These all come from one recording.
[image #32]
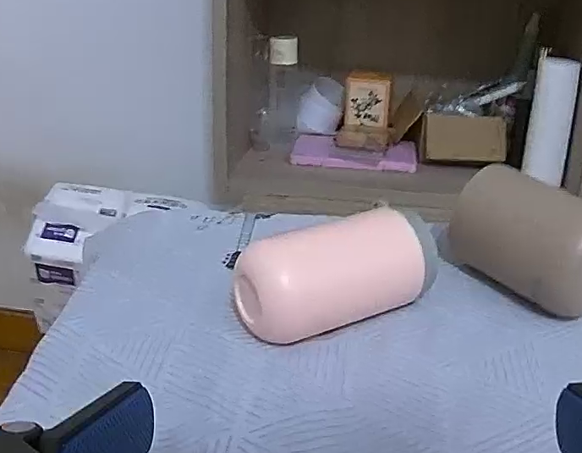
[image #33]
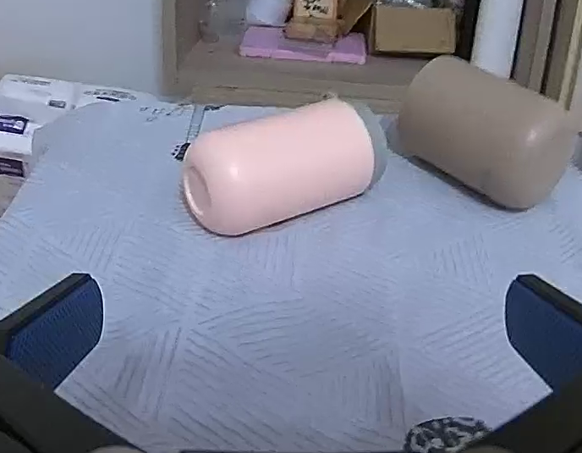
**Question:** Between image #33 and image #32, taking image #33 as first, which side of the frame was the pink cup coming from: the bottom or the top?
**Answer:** the top

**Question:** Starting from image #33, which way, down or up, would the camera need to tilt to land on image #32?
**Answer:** up

